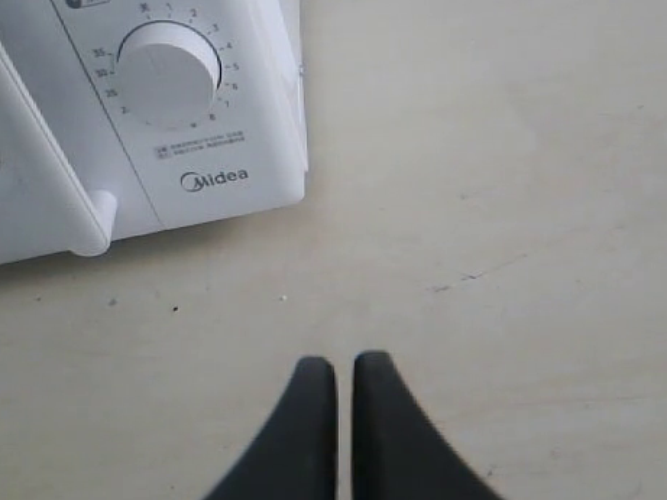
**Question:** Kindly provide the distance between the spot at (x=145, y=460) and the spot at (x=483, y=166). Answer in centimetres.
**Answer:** 23.9 cm

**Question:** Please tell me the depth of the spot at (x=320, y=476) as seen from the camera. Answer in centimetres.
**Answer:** 8.3 cm

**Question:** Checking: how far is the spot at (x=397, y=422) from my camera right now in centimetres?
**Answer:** 9.3 cm

